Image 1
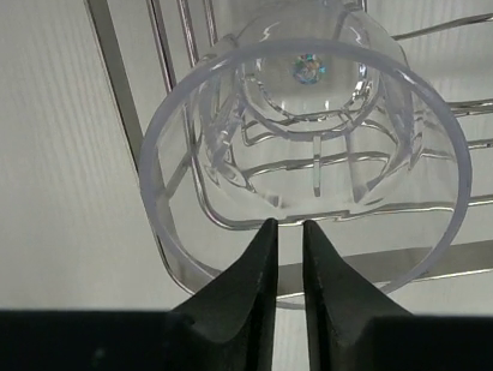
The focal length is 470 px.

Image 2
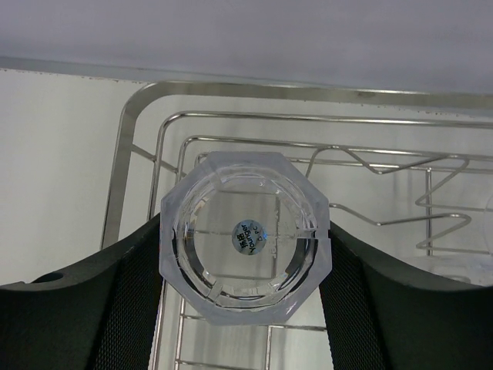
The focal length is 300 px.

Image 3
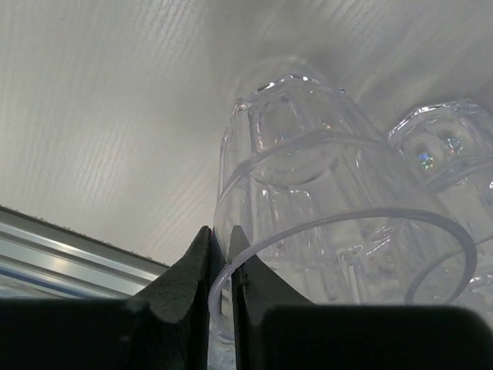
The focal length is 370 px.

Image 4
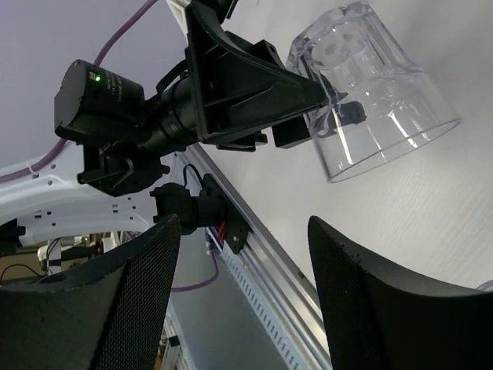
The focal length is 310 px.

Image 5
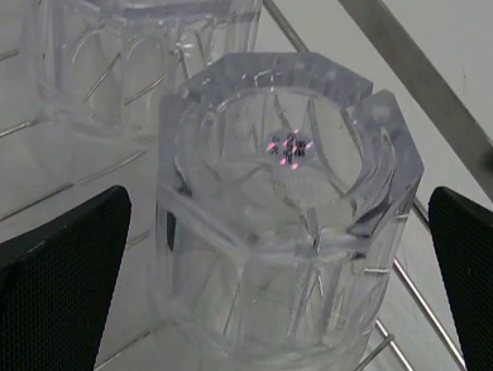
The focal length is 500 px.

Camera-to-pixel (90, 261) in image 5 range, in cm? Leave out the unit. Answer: 12.6
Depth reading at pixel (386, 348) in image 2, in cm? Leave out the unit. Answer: 7.3
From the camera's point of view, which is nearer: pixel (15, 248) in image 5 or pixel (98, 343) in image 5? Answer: pixel (15, 248) in image 5
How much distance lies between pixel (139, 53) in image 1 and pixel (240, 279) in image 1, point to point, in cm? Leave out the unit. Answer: 15.7
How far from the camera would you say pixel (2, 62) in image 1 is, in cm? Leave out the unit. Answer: 22.5
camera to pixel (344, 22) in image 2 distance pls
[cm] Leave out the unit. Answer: 20.2
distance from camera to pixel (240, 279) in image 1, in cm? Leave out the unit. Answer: 9.6
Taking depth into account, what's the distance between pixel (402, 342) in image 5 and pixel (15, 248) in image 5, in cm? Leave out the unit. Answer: 18.1
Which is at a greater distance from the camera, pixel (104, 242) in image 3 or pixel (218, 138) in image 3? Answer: pixel (104, 242) in image 3
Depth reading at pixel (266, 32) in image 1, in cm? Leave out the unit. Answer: 21.1
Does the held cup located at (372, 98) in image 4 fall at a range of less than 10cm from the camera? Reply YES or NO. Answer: NO
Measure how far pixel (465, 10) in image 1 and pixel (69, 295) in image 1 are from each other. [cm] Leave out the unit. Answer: 27.1
